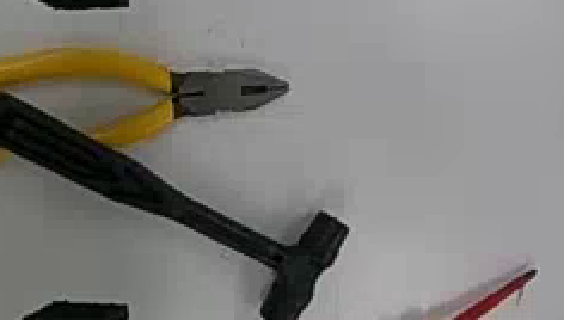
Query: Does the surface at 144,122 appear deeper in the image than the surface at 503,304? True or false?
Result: False
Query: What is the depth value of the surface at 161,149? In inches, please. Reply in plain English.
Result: The estimated depth of the surface at 161,149 from the camera is 10.7 inches.
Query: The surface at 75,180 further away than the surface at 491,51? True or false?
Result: False
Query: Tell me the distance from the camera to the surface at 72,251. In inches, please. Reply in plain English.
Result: The z-distance from the camera to the surface at 72,251 is 10.5 inches.
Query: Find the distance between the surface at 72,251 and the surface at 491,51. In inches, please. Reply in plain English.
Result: The surface at 491,51 lies at a distance from the surface at 72,251 of about 11.2 inches.
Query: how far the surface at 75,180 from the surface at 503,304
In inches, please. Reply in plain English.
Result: The 3D distance between the surface at 75,180 and the surface at 503,304 comes to 13.0 inches.
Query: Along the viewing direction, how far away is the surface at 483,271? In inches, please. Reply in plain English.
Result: From where the picture was taken, the surface at 483,271 is about 15.0 inches away.
